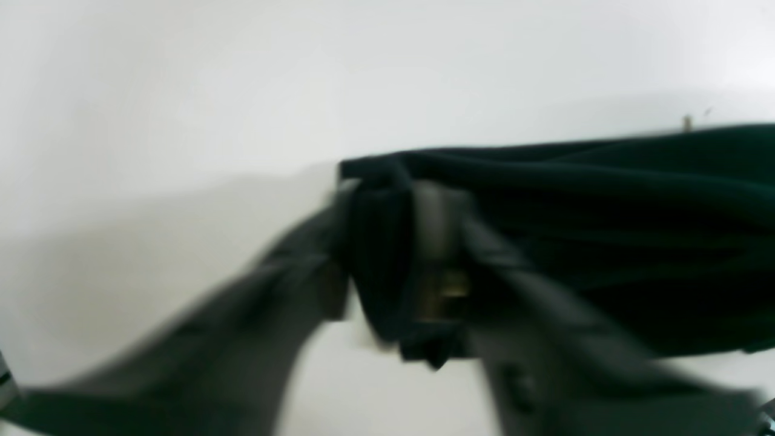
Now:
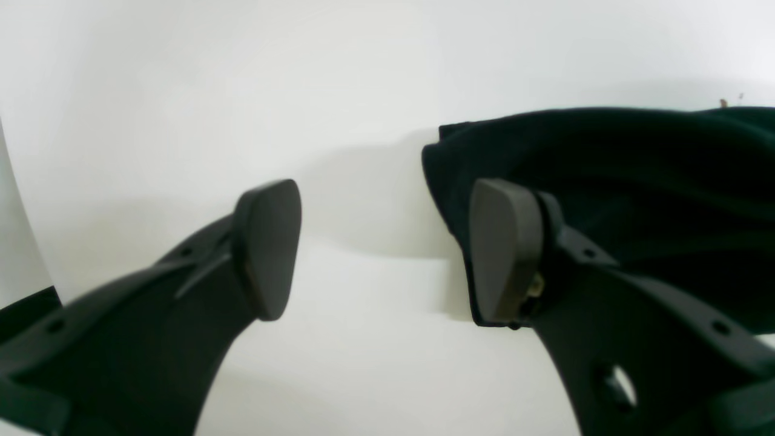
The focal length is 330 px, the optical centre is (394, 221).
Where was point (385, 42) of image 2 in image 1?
[335, 35]
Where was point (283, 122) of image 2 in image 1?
[216, 122]
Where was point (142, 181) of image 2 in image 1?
[45, 187]
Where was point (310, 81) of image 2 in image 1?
[248, 75]
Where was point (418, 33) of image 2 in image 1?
[373, 26]
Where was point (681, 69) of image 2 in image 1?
[651, 80]
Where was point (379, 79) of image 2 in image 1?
[329, 76]
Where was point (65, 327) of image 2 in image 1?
on the gripper
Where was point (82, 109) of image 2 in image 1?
out of view
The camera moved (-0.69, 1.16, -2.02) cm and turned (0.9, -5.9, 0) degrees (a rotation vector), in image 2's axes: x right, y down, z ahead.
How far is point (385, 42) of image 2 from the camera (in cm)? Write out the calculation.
Same point in image 1: (335, 35)
Lens distortion: small
With the camera's turn undone = (335, 35) rotated by (-0.9, 5.9, 0) degrees = (370, 44)
Shift in x = 370 − 385 = -15 px
Pixels from centre = 370 − 394 = -24 px
Depth = (focal length × move right − pixels from centre × move ahead) ÷ shift = (330 × (-0.69) − (-24) × (-2.02)) ÷ (-15) = (-227.7 − 48.48) ÷ (-15) = -276.18 ÷ (-15) = 18.4 cm
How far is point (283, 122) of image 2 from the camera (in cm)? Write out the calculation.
Same point in image 1: (216, 122)
Lens distortion: small
With the camera's turn undone = (216, 122) rotated by (-0.9, 5.9, 0) degrees = (258, 132)
Shift in x = 258 − 283 = -25 px
Pixels from centre = 258 − 394 = -136 px
Depth = (focal length × move right − pixels from centre × move ahead) ÷ shift = (330 × (-0.69) − (-136) × (-2.02)) ÷ (-25) = (-227.7 − 274.72) ÷ (-25) = -502.42 ÷ (-25) = 20.1 cm
